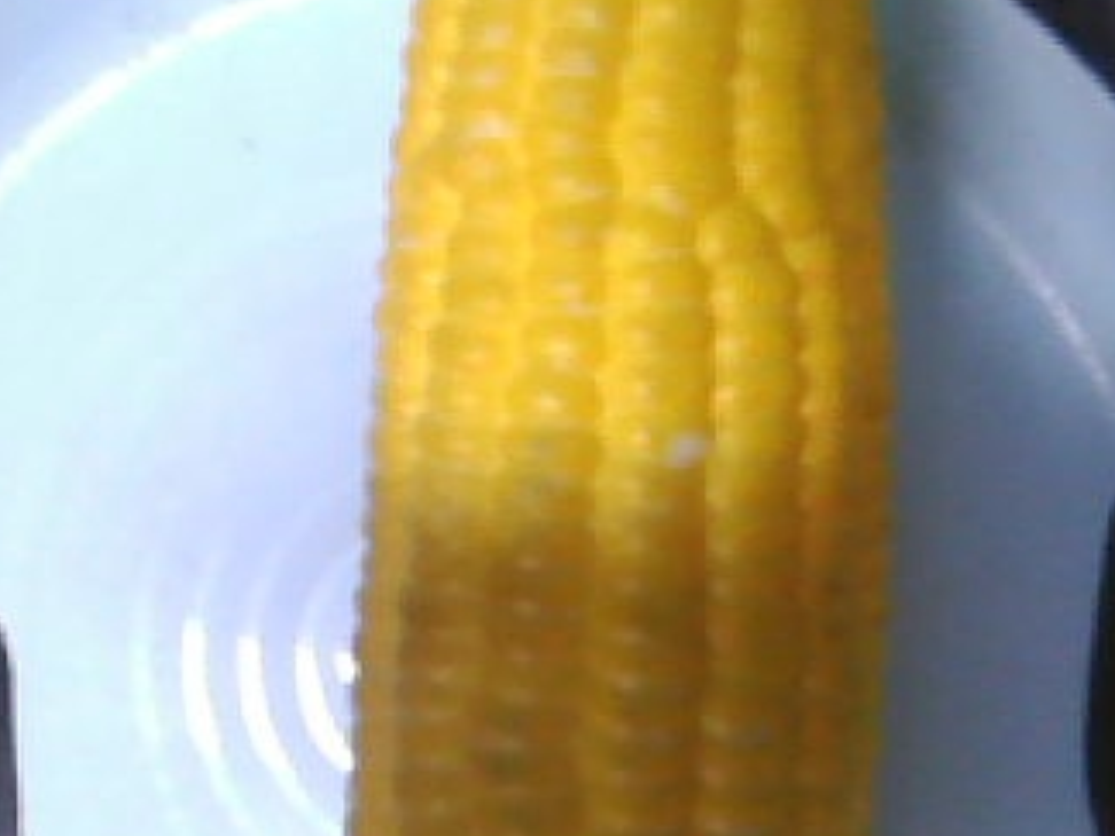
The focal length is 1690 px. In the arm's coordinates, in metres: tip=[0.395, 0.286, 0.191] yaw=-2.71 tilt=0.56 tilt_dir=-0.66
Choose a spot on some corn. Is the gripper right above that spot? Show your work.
Corn: pixel (621, 627)
Spot straight below the gripper: (603, 684)
Error right in the image: about 0.002 m
Error up in the image: about 0.005 m
Image right, in the arm's axes = (cos(yaw), sin(yaw)) = (cos(-2.71), sin(-2.71)) = (-0.908, -0.418)
Image up, in the arm's axes = (-sin(yaw), cos(yaw)) = (0.418, -0.908)
Move = error right * image right + error up * image up = 0.002 * (-0.908, -0.418) + 0.005 * (0.418, -0.908) = (0.000, -0.005) m
New position = tip + move = (0.395, 0.286) + (0.000, -0.005) = (0.395, 0.281) m
Length of the move = sqrt(0.000^2 + (-0.005)^2) = 0.005 m
Lined up (within 0.02 m)? 0.005 < 0.02, so yes
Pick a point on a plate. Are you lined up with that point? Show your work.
Plate: pixel (25, 328)
Spot straight below the gripper: (603, 684)
Error right in the image: about -0.083 m
Error up in the image: about 0.034 m
Image right, in the arm's axes = (cos(yaw), sin(yaw)) = (cos(-2.71), sin(-2.71)) = (-0.908, -0.418)
Image up, in the arm's axes = (-sin(yaw), cos(yaw)) = (0.418, -0.908)
Move = error right * image right + error up * image up = -0.083 * (-0.908, -0.418) + 0.034 * (0.418, -0.908) = (0.090, 0.004) m
New position = tip + move = (0.395, 0.286) + (0.090, 0.004) = (0.485, 0.290) m
Length of the move = sqrt(0.090^2 + 0.004^2) = 0.090 m
Lined up (within 0.02 m)? 0.090 >= 0.02, so no
